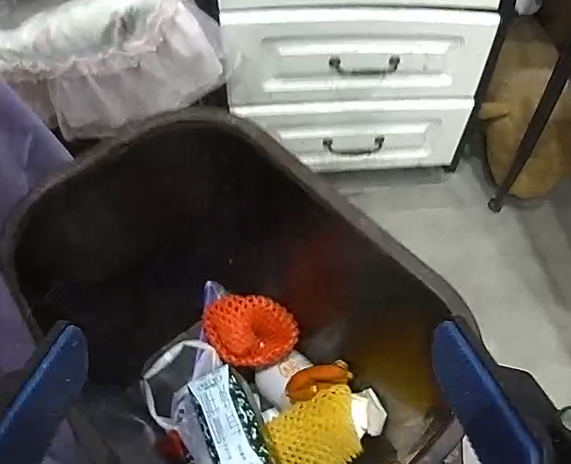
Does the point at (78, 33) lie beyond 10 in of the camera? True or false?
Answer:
true
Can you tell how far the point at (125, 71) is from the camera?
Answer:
The estimated depth of the point at (125, 71) from the camera is 62.5 cm.
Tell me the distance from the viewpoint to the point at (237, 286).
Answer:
The camera is separated from the point at (237, 286) by 51.5 cm.
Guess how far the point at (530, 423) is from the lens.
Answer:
Looking through the camera, the point at (530, 423) is about 7.2 cm away.
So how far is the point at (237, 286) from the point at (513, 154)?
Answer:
From the point at (237, 286) to the point at (513, 154) it is 62.5 cm.
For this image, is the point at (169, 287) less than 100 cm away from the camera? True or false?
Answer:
true
